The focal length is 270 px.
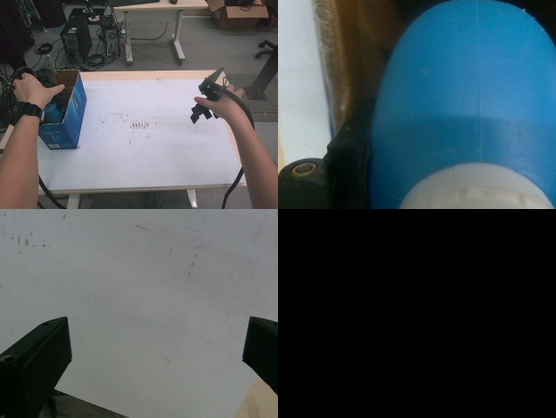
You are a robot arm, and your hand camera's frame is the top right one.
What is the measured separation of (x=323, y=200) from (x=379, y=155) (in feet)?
0.063

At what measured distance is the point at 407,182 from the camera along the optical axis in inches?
2.74

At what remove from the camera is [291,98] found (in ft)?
0.905

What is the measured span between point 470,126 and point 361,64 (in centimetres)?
4.1

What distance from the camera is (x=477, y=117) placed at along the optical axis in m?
0.069

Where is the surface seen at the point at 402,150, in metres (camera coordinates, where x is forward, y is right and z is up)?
(0.071, -0.004, -0.012)

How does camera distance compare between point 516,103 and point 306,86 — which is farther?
point 306,86

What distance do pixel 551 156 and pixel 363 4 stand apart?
8.8 cm

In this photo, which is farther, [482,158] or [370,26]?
[370,26]

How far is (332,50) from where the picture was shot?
0.281ft

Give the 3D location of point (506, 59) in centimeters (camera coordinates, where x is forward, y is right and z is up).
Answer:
(7.4, 2.5, 1.2)

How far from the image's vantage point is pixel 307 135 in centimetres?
28.5

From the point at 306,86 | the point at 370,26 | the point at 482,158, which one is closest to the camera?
the point at 482,158

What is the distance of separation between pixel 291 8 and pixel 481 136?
0.244 m

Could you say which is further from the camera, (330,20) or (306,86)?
(306,86)

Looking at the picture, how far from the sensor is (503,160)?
0.066 m

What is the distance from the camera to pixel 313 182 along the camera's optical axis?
0.215 feet

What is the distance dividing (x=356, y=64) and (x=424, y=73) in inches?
0.87

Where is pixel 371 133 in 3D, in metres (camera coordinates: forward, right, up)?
(0.078, -0.013, -0.008)

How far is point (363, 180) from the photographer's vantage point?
2.98 inches

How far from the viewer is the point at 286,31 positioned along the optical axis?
0.845 ft

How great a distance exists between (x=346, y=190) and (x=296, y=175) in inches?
0.56

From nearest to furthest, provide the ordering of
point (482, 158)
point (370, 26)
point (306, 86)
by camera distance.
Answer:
1. point (482, 158)
2. point (370, 26)
3. point (306, 86)
